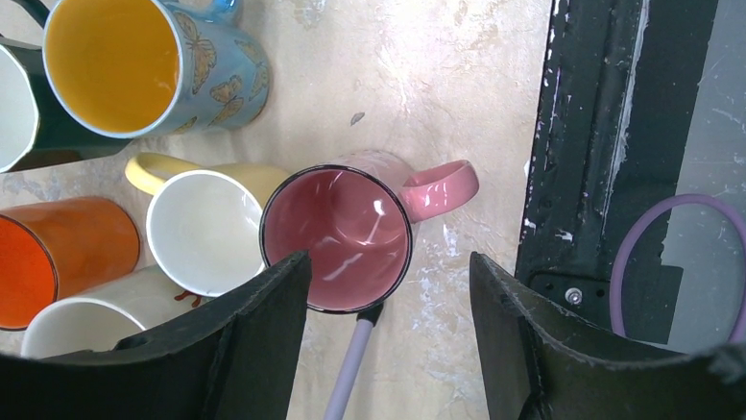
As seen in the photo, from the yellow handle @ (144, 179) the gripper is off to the right.
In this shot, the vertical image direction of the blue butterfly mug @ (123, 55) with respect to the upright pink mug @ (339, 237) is up.
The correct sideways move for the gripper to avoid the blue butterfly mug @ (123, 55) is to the right.
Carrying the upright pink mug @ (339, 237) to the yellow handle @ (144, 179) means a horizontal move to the left in the frame.
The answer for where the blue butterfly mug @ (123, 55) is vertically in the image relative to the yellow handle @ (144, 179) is up.
